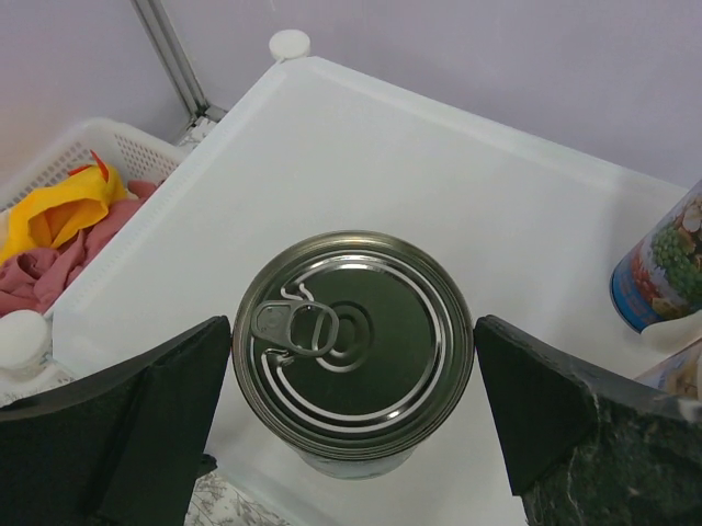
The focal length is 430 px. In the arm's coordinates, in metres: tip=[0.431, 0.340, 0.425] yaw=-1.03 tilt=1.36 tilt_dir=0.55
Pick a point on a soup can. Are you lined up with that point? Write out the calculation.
Soup can: at (352, 350)
Where the gripper would land if it went straight down: (352, 321)
Error right in the picture ≈ 0.001 m
Error up in the picture ≈ -0.011 m
Picture right, in the arm's axes = (cos(yaw), sin(yaw)) = (cos(-1.03), sin(-1.03)) = (0.515, -0.857)
Picture up, in the arm's axes = (-sin(yaw), cos(yaw)) = (0.857, 0.515)
Move = error right * picture right + error up * picture up = 0.001 * (0.515, -0.857) + (-0.011) * (0.857, 0.515) = (-0.009, -0.007) m
Target = tip + move = (0.431, 0.340) + (-0.009, -0.007) = (0.422, 0.333) m
Distance to move = sqrt((-0.009)^2 + (-0.007)^2) = 0.011 m
Lined up (within 0.02 m)? 0.011 < 0.02, so yes
